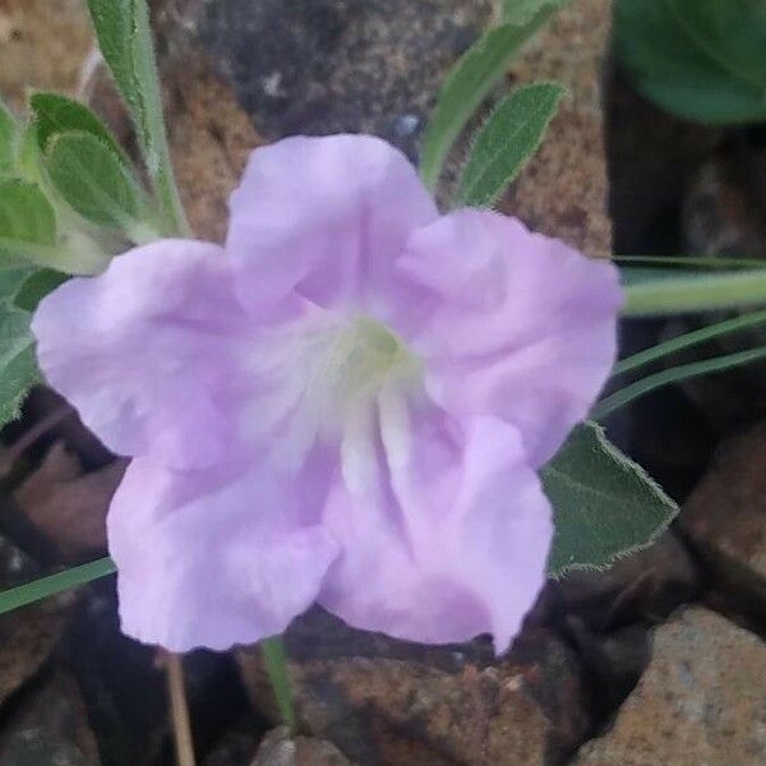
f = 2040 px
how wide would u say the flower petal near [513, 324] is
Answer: 1.9 cm
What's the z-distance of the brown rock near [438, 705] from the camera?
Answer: 22.2 cm
